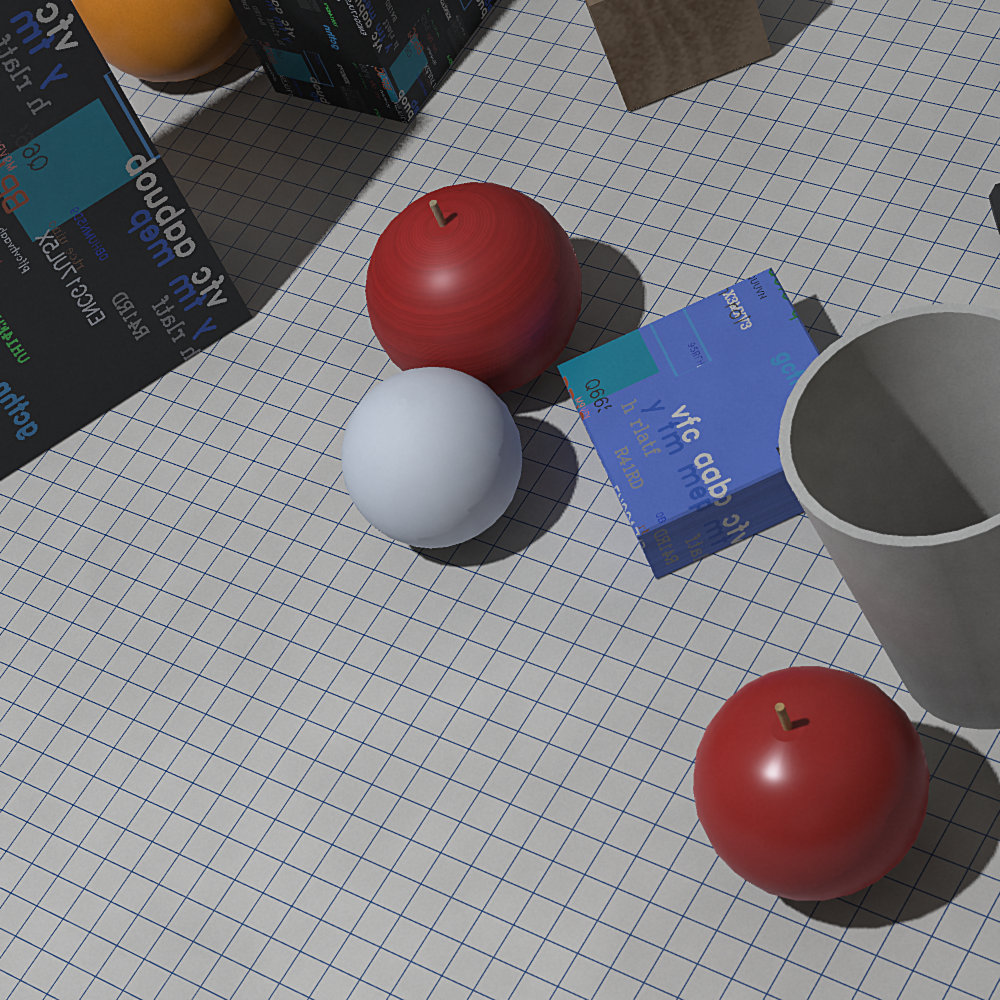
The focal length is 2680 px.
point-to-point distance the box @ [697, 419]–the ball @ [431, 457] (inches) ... 3.3
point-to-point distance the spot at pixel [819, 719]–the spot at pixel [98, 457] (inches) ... 12.6
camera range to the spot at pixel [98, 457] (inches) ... 36.3
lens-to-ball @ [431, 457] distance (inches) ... 31.9
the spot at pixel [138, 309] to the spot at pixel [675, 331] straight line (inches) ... 7.5
